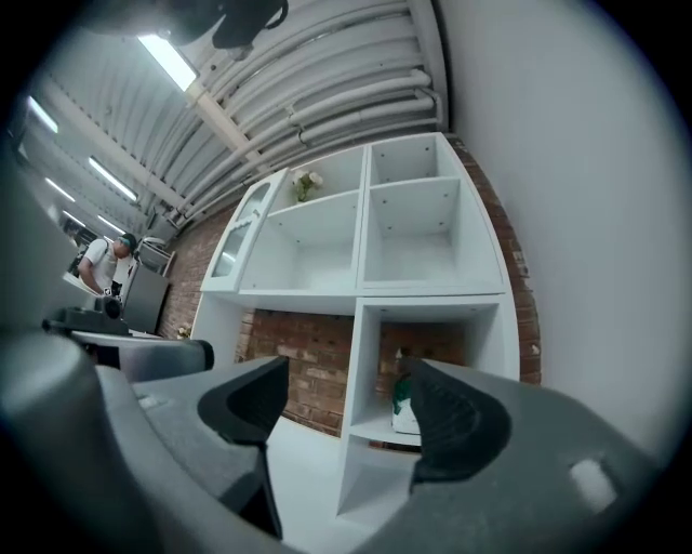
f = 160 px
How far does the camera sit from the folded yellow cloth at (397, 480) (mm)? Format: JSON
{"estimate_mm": null}
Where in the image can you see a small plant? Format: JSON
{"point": [304, 185]}
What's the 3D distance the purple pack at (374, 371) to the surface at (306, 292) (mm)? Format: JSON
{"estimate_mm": null}
